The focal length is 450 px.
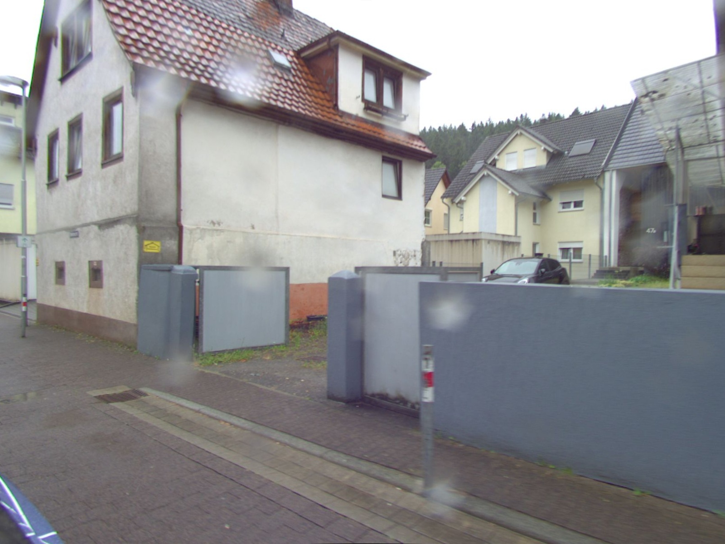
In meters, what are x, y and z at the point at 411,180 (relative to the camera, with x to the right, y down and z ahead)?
(1.49, -2.71, 13.72)

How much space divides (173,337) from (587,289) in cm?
1661

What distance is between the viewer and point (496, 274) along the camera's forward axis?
567 inches

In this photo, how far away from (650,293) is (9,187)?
103ft

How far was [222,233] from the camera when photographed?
940cm

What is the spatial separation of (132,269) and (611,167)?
987 inches

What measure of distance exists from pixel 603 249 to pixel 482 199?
7273mm

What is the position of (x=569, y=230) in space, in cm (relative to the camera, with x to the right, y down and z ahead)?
(1227, -242, 2653)

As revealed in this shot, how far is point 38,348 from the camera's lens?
8.88 meters

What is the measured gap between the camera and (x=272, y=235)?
33.6 ft

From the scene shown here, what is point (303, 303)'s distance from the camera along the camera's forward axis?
1088cm

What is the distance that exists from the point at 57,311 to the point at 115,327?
3.82 meters

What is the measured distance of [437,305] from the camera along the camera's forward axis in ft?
13.0

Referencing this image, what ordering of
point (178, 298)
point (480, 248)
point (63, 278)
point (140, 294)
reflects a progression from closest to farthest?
point (178, 298) < point (140, 294) < point (63, 278) < point (480, 248)

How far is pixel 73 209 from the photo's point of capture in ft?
35.0

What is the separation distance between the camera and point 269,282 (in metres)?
8.71

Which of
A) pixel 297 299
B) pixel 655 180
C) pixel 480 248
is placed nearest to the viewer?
pixel 297 299

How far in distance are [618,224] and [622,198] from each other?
64.7 inches

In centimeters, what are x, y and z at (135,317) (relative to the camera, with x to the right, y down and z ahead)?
(-416, 81, 835)

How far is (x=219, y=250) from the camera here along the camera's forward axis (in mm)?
9327

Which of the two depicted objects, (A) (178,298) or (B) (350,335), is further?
(B) (350,335)

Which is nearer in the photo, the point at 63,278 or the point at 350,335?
the point at 350,335

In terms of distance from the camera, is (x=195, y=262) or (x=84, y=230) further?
(x=84, y=230)
